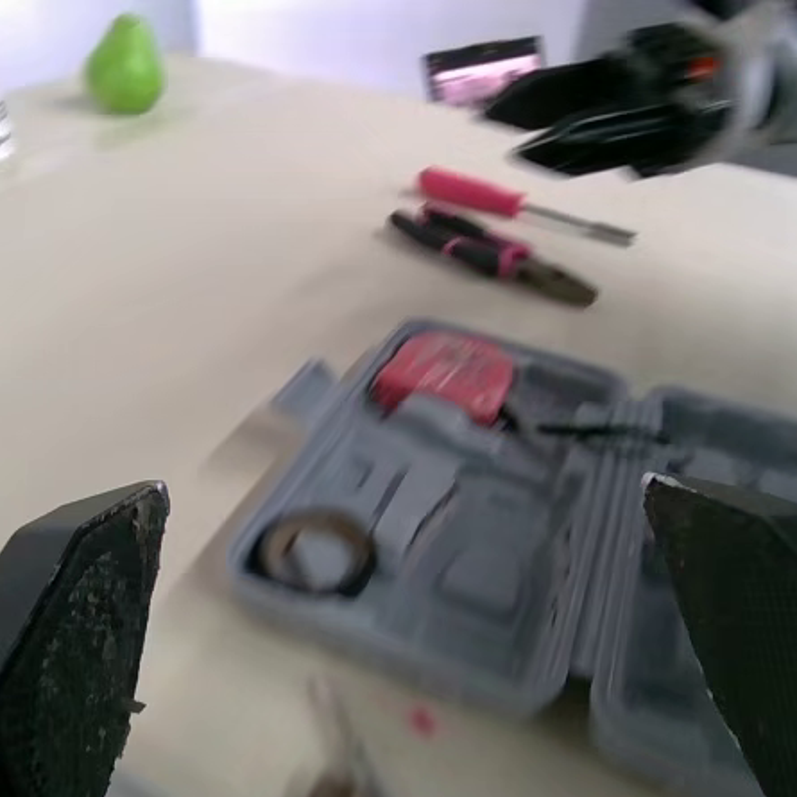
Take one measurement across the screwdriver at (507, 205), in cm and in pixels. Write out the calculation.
True size ~ 17.5 cm
Opposite edges: (418, 178), (630, 242)
Size in the image = sqrt((630 - 418)**2 + (242 - 178)**2) = 221 px
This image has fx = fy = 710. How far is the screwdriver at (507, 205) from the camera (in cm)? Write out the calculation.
Depth = focal length * true size / size in the image = 710 * 17.5 / 221 = 56.2 cm
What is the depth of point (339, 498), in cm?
28.3
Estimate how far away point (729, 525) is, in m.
0.082
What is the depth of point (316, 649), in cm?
24.1
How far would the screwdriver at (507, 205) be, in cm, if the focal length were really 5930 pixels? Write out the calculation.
Depth = focal length * true size / size in the image = 5930 * 17.5 / 221 = 469.6 cm
